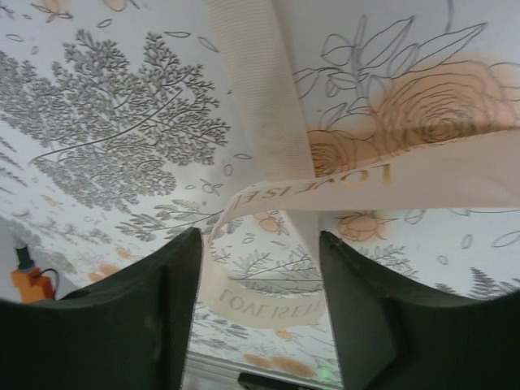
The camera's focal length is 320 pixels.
Give the lateral move that would center the gripper on the printed ribbon seen at (268,106).
Answer:
From here, 0.3 centimeters right.
What is the remaining forward travel for the fingers to reach the printed ribbon seen at (268,106)?
Answer:
Around 2.0 centimeters forward.
